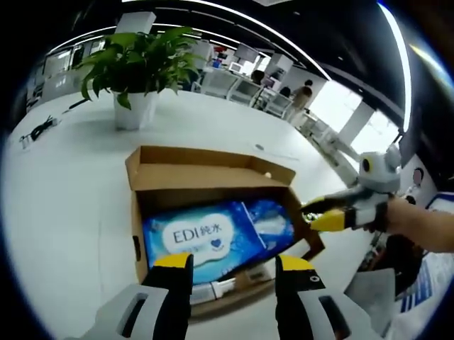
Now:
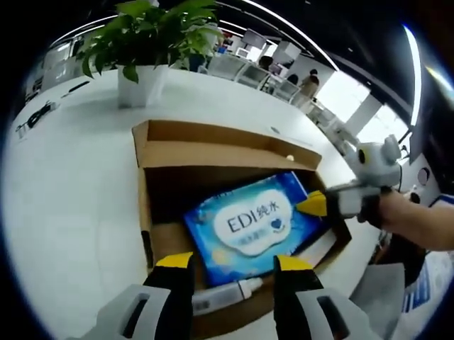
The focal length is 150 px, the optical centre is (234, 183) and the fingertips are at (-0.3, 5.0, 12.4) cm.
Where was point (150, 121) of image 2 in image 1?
[142, 147]
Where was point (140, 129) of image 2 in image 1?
[132, 157]
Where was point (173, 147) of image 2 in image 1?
[161, 171]
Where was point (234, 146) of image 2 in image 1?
[216, 167]
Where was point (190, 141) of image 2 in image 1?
[177, 163]
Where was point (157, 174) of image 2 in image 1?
[145, 194]
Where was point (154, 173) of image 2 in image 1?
[143, 193]
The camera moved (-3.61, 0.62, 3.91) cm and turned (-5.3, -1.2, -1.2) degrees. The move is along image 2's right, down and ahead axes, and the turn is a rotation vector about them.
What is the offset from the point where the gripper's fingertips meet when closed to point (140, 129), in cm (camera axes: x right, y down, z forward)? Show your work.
Same point in image 1: (132, 157)
Lens distortion: too large to triangulate
Estimated depth ≈ 13.1 cm
Right of the camera ≈ -10.1 cm
Down from the camera ≈ -5.8 cm
Offset = (right, down, depth) − fingertips = (-10.1, -5.8, 13.1) − (-0.3, 5.0, 12.4) = (-9.8, -10.8, 0.7) cm
Between the fingers? no
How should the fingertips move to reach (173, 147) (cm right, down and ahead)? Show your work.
Same point in image 1: (161, 171)
Lens distortion: too large to triangulate
Estimated depth ≈ 21.5 cm
Right of the camera ≈ -9.4 cm
Down from the camera ≈ -5.5 cm
Offset = (right, down, depth) − fingertips = (-9.4, -5.5, 21.5) − (-0.3, 5.0, 12.4) = (-9.1, -10.5, 9.1) cm
Between the fingers? no
